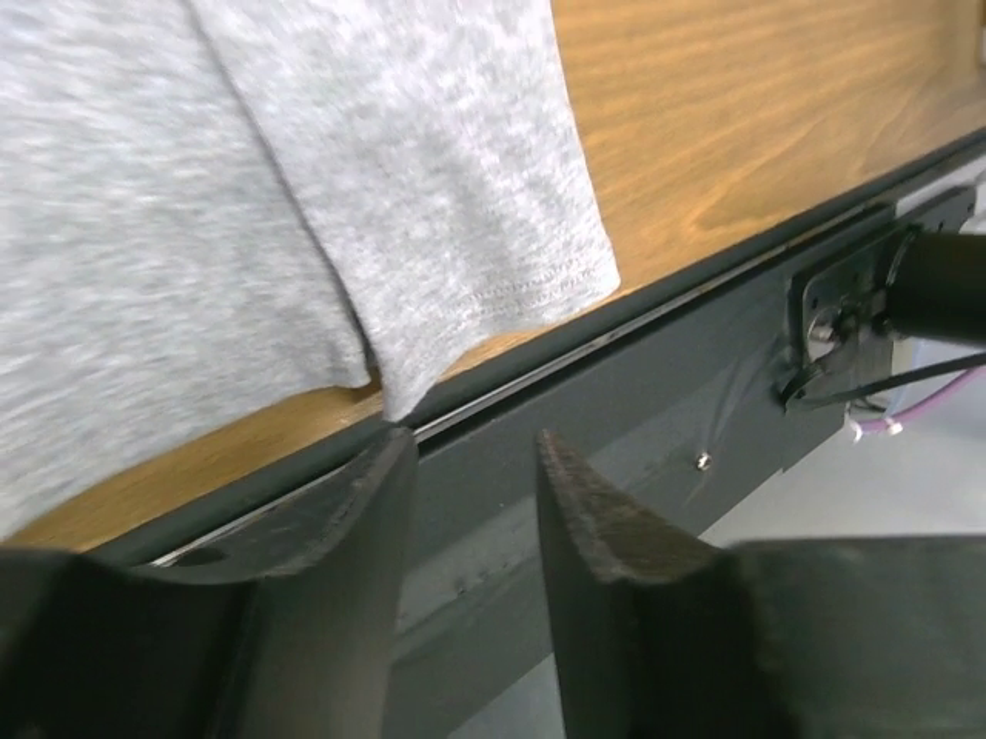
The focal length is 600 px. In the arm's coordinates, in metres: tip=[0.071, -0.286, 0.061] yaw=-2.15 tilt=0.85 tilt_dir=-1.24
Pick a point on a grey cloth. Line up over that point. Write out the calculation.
Grey cloth: pixel (234, 173)
Spot straight below the gripper: (399, 404)
Error right in the picture ~ -0.037 m
Error up in the picture ~ 0.066 m
Picture right, in the arm's axes = (cos(yaw), sin(yaw)) = (cos(-2.15), sin(-2.15)) = (-0.547, -0.837)
Picture up, in the arm's axes = (-sin(yaw), cos(yaw)) = (0.837, -0.547)
Move = error right * picture right + error up * picture up = -0.037 * (-0.547, -0.837) + 0.066 * (0.837, -0.547) = (0.075, -0.005) m
New position = tip + move = (0.071, -0.286) + (0.075, -0.005) = (0.146, -0.291) m
Length of the move = sqrt(0.075**2 + (-0.005)**2) = 0.075 m
Lined up before the move (within 0.02 m)? 0.075 >= 0.02, so no
